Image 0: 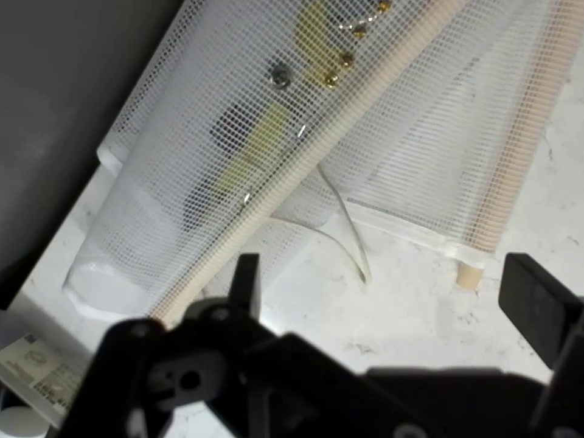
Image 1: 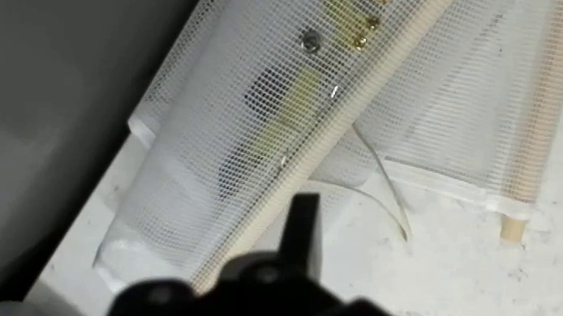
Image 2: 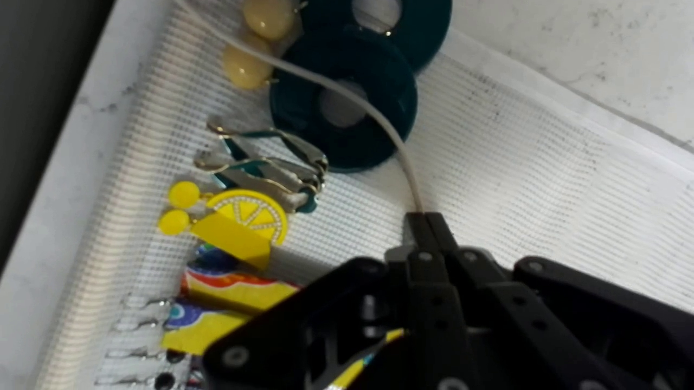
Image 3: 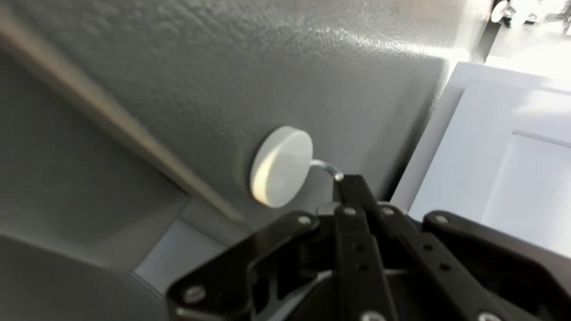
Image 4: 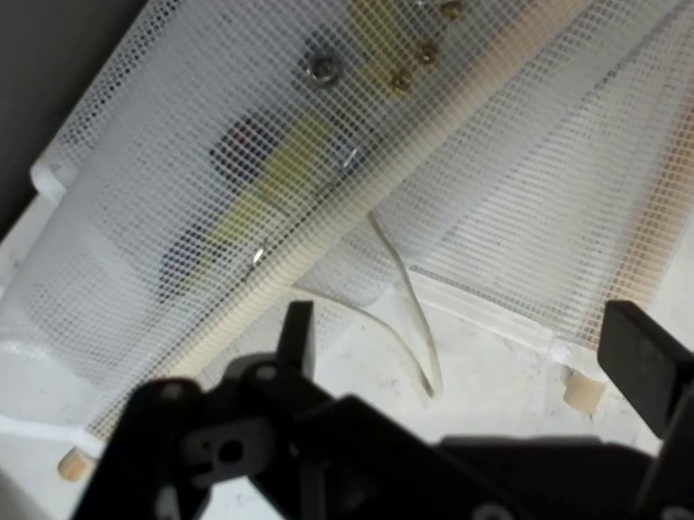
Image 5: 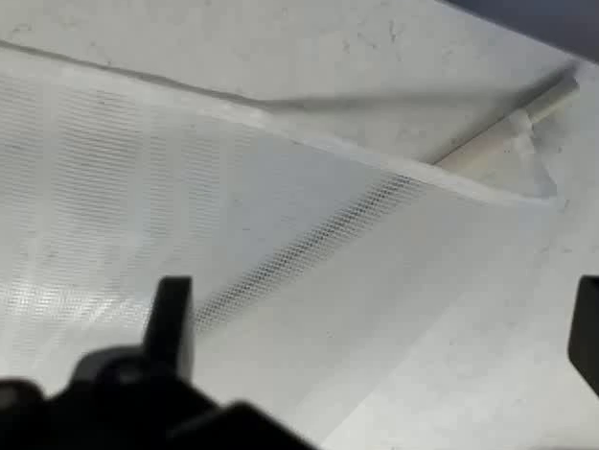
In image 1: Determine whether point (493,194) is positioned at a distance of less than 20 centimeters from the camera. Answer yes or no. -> No
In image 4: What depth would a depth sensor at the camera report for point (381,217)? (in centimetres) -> 20.7
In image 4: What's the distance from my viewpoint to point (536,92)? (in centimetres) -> 19.3
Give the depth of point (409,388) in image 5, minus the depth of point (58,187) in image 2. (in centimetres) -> 36.7
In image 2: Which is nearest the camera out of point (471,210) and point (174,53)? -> point (174,53)
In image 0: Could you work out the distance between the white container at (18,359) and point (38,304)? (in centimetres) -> 3.8
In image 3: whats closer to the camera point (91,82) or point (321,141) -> point (91,82)
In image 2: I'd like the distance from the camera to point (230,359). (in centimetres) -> 8.5
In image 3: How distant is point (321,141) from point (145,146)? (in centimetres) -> 9.9
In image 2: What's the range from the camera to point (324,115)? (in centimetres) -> 15.8
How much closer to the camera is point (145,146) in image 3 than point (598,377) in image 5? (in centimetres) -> 6.8
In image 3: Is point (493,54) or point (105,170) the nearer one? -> point (105,170)
